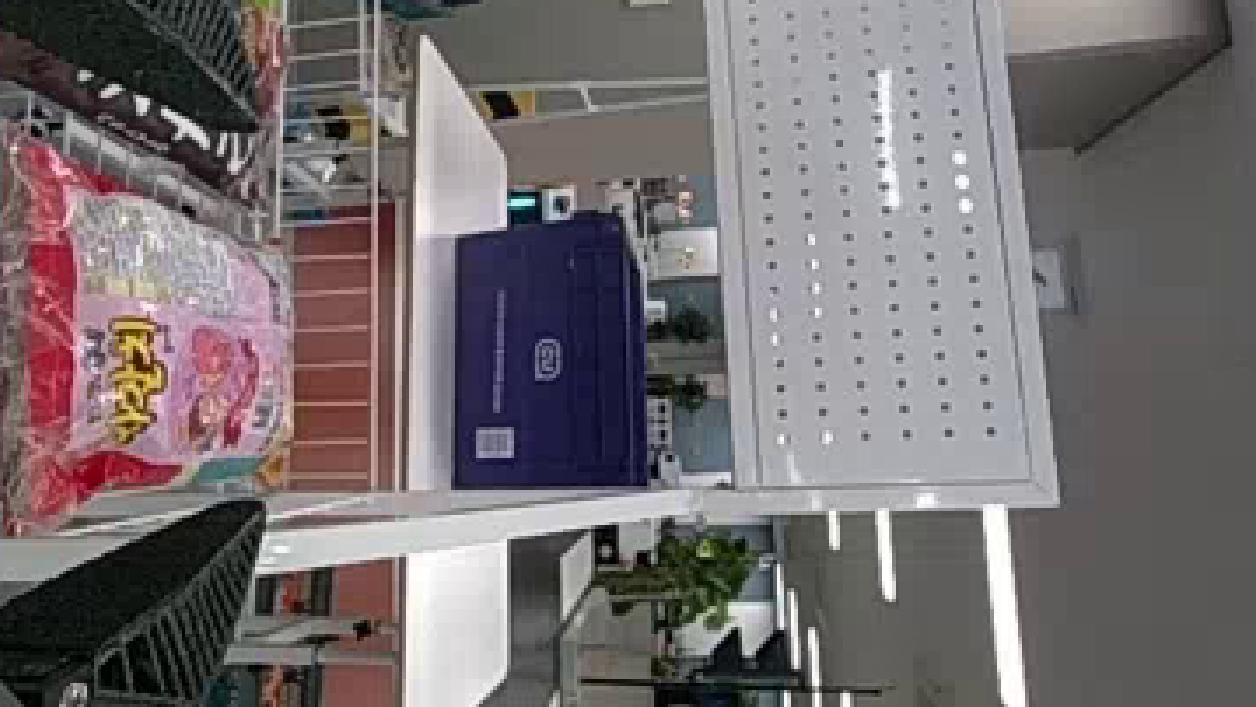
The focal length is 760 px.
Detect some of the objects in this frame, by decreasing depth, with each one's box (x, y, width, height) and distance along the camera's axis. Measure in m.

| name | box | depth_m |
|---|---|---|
| green potted plant | [595, 532, 164, 98] | 8.343 |
| dark blue box | [455, 214, 192, 276] | 1.344 |

